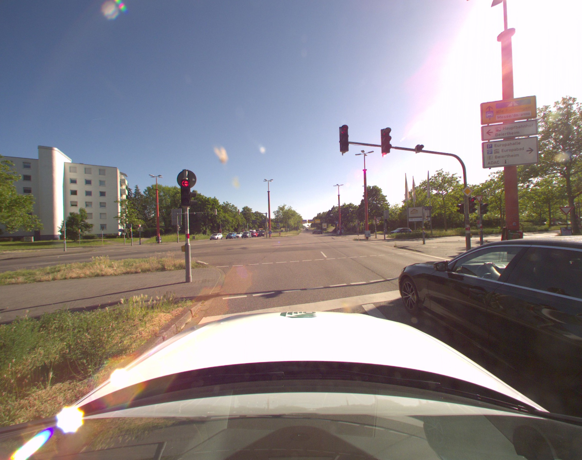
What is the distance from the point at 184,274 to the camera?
813cm

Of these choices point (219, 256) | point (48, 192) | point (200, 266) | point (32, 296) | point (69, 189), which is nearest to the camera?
point (32, 296)

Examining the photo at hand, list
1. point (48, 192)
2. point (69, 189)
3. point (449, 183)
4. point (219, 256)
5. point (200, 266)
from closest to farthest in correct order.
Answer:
point (200, 266)
point (219, 256)
point (449, 183)
point (48, 192)
point (69, 189)

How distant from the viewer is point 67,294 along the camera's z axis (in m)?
5.80

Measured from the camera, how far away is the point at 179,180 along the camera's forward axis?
698cm

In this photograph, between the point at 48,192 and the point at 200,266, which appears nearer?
the point at 200,266

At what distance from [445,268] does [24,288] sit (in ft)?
36.7

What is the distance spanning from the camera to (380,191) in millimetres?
63252

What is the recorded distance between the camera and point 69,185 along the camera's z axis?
52.4 meters

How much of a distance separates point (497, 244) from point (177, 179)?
769cm

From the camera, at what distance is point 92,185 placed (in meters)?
54.6

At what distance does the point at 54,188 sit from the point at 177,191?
105ft

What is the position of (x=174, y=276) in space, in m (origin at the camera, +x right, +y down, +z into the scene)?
(-4.37, 1.70, 7.89)

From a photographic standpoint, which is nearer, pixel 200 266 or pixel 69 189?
pixel 200 266

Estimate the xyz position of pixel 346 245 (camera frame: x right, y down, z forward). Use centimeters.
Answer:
(481, 155, 2029)

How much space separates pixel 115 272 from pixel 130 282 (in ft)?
8.64

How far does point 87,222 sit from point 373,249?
68569mm

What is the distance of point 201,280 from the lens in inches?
277

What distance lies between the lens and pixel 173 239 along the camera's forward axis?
52125 millimetres

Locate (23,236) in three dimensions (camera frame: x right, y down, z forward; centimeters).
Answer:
(-6049, 169, 4845)

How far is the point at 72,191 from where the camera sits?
55108 mm

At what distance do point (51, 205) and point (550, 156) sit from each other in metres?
83.3

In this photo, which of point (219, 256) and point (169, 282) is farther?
point (219, 256)
